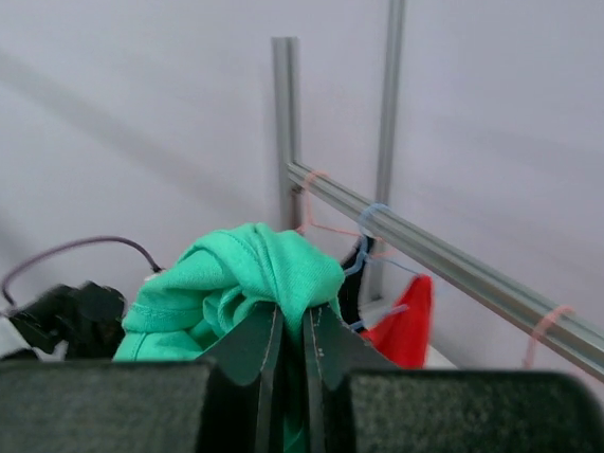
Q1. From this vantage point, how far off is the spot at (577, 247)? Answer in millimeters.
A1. ~702 mm

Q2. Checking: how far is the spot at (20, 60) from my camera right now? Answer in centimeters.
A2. ~64.8 cm

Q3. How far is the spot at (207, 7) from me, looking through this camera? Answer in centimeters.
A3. ~74.0 cm

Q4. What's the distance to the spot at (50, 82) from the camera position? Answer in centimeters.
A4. ~67.7 cm

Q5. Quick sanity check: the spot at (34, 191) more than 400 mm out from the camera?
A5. yes

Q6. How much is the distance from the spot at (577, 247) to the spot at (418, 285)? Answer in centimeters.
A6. ~27.6 cm

